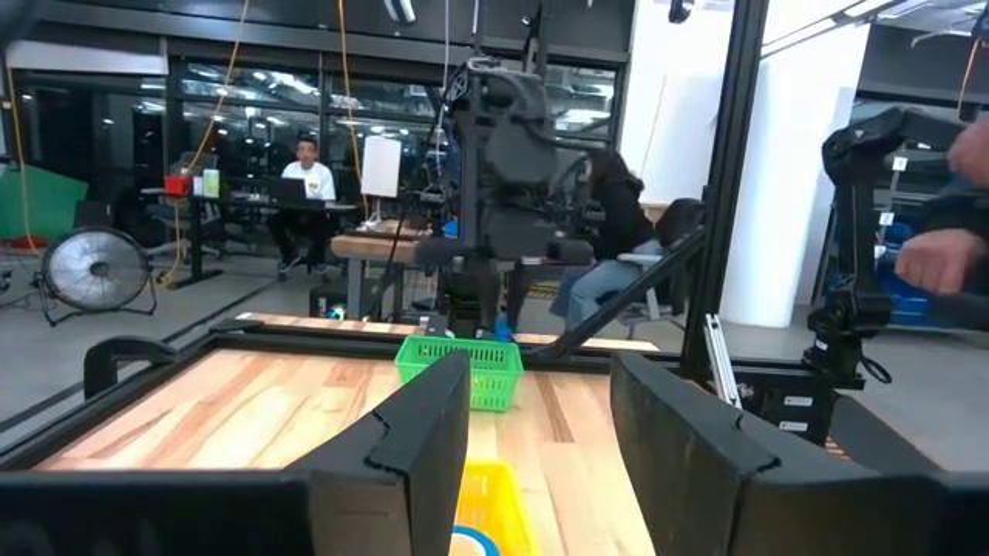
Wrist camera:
(1) What forward distance along the gripper's axis separates the fingertips from the yellow basket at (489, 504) in cm?
Solution: Around 21.1cm to go.
(2) In the wrist camera image, what side-to-side and up-down translation aligns the tool tip with the yellow basket in cm?
Solution: Adjust 1.8cm left and 24.1cm down.
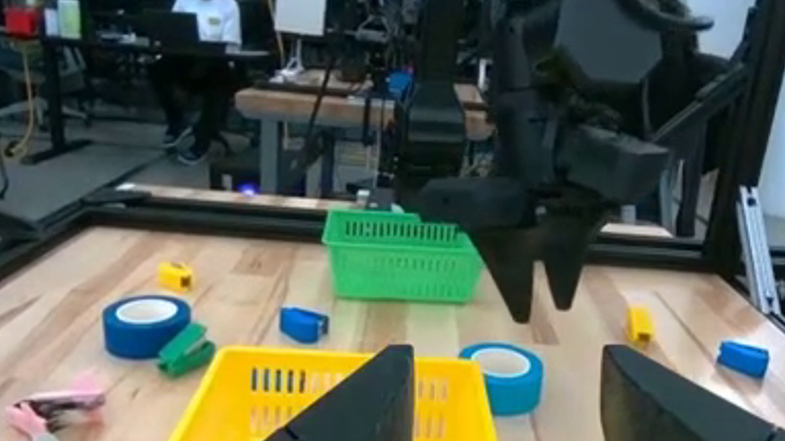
(3) What forward distance along the gripper's axis separates the fingertips from the yellow basket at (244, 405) in cm?
Solution: Around 23.6cm to go.
(4) In the wrist camera image, what side-to-side and up-down translation aligns the tool tip with the yellow basket in cm?
Solution: Adjust 13.1cm left and 15.7cm down.
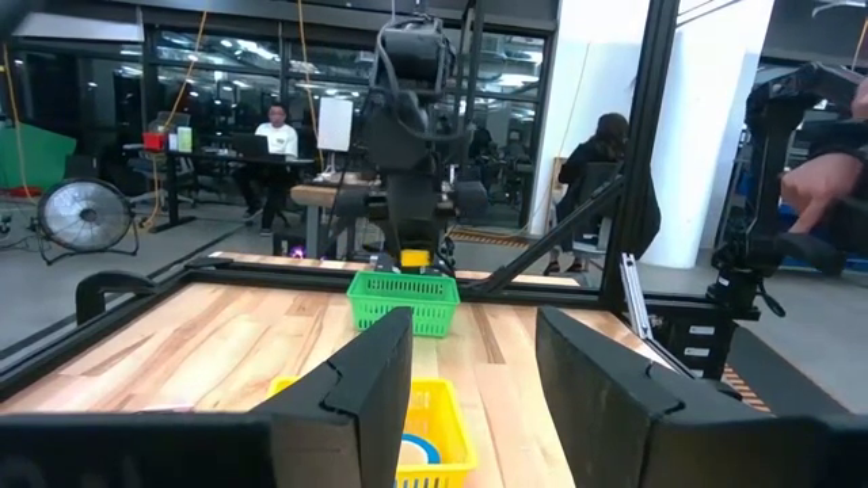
(5) What forward distance along the gripper's axis separates the fingertips from the yellow basket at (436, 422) in cm?
Solution: Around 21.4cm to go.
(6) In the wrist camera image, what side-to-side and up-down translation aligns the tool tip with the yellow basket in cm?
Solution: Adjust 1.2cm left and 22.0cm down.
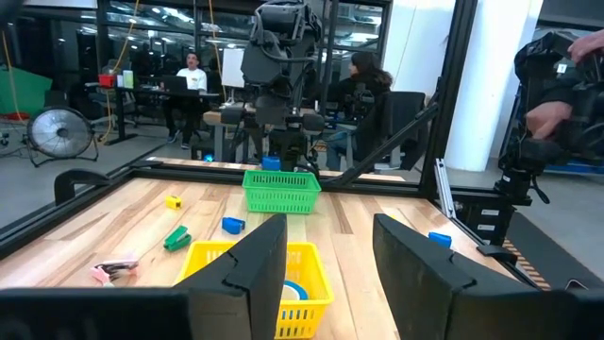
(7) What forward distance along the gripper's axis separates the fingertips from the yellow basket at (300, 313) in cm?
Solution: Around 13.4cm to go.
(8) In the wrist camera image, what side-to-side and up-down translation aligns the tool tip with the yellow basket in cm?
Solution: Adjust 1.4cm left and 17.2cm down.
